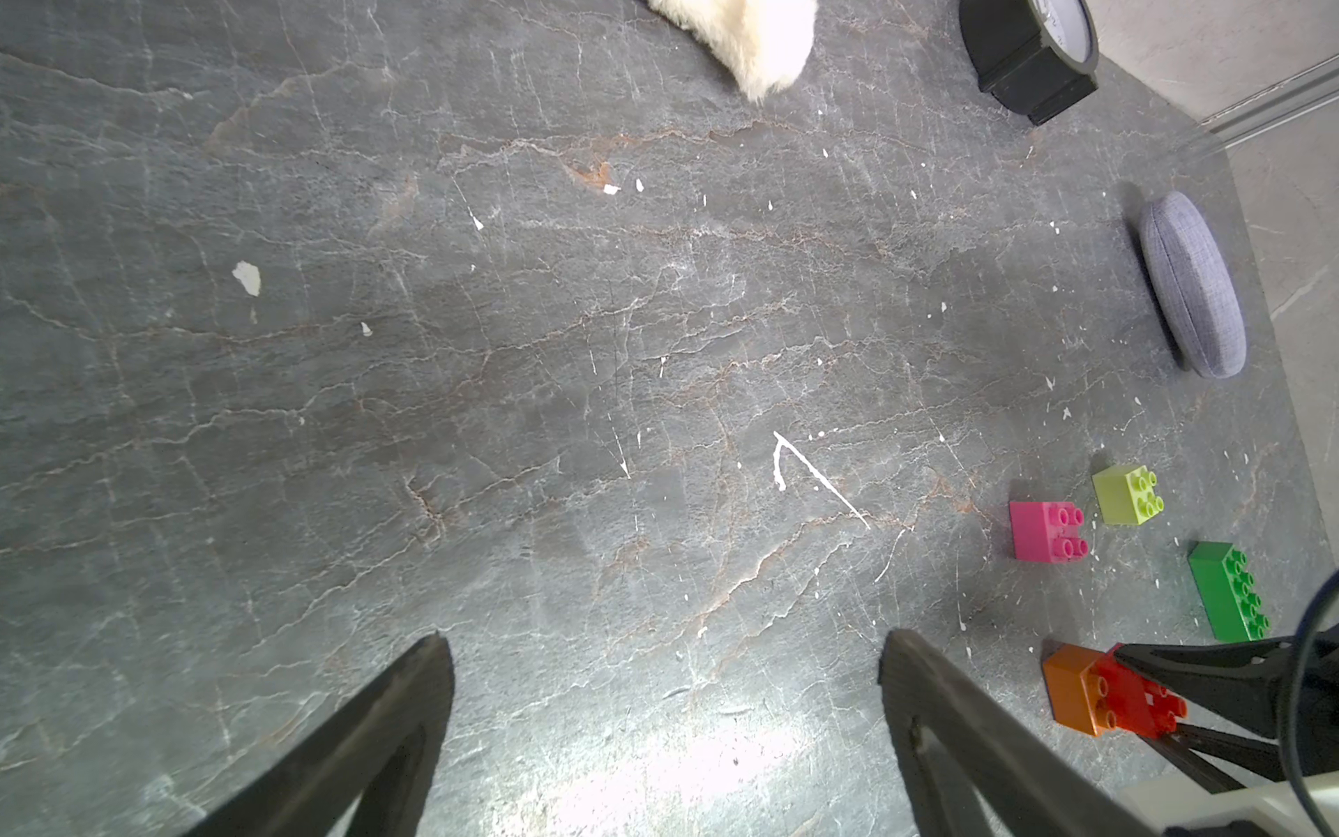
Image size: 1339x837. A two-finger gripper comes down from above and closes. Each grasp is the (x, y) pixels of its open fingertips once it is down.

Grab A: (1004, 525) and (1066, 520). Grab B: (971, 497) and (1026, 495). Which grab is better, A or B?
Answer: A

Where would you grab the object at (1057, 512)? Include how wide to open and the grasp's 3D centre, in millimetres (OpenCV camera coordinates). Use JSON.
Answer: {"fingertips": [[1032, 483], [1043, 579]], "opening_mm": 52, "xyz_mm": [222, 73, 282]}

